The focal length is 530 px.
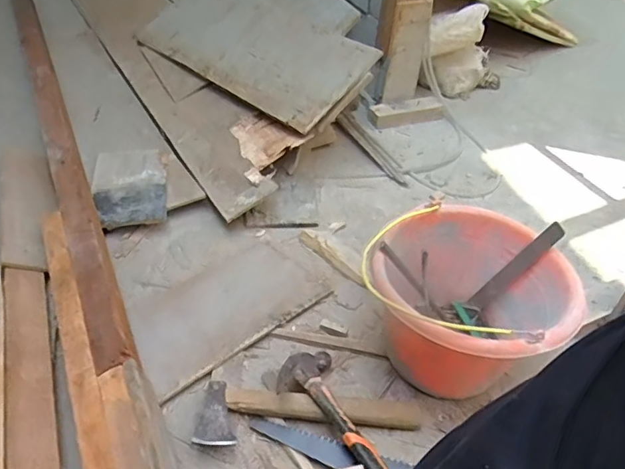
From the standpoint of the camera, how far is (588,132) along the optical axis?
1.402 meters

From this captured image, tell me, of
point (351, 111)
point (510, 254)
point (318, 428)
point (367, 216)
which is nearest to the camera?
point (318, 428)

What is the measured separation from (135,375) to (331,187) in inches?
24.86

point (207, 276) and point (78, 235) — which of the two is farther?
point (207, 276)

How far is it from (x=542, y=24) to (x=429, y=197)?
937 millimetres

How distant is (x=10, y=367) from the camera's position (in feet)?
2.367

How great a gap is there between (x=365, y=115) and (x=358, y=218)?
39.8cm

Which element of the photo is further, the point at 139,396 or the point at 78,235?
the point at 78,235

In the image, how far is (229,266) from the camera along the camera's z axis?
982 mm

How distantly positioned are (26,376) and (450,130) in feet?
3.614

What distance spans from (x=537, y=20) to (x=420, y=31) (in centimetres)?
60.4

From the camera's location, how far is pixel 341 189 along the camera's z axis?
1.168m

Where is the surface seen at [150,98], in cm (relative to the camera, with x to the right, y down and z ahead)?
(-42.4, -35.6, 138.5)

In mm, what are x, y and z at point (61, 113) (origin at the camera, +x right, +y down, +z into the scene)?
(-570, -274, 1202)

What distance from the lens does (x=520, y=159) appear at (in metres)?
1.262

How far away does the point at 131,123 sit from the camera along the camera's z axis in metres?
1.330

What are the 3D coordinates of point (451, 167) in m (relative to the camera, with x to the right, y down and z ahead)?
(0.324, -0.156, 1.232)

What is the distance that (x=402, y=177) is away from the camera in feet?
3.921

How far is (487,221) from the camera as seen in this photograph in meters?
0.835

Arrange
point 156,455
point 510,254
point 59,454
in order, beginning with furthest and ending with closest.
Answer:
point 510,254, point 59,454, point 156,455

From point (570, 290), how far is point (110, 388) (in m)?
0.638

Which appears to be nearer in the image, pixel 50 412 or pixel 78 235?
pixel 50 412

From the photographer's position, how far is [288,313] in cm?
89.8
